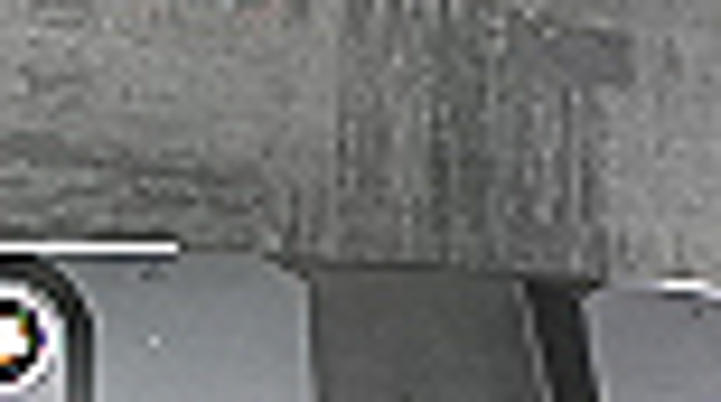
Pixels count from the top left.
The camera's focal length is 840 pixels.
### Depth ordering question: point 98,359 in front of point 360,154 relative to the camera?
yes

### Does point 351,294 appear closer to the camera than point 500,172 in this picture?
yes

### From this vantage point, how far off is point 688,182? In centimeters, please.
I'd say 103 centimeters.

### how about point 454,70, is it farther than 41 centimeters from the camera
yes

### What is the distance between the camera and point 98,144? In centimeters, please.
The depth is 72 centimeters.

